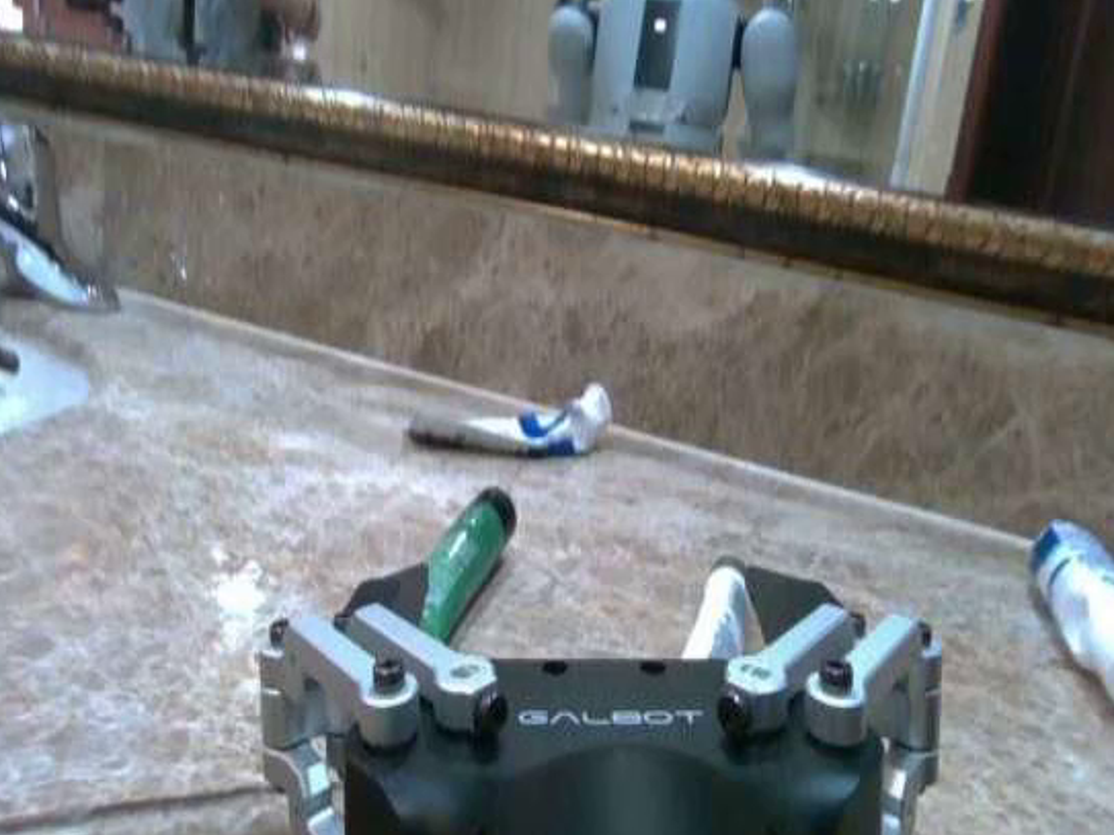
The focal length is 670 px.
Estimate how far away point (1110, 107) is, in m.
1.190
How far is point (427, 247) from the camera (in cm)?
59.6
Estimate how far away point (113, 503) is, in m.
0.327
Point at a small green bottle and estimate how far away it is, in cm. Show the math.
Position in the image: (470, 557)
Endpoints: (436, 543), (491, 579)
Span in pixels = sqrt((491 - 436)^2 + (579 - 543)^2) = 66 px
Physical span: about 3.0 cm
Distance from the camera = focal length * physical span / span in pixels = 670 * 3.0 / 66 = 30.5 cm
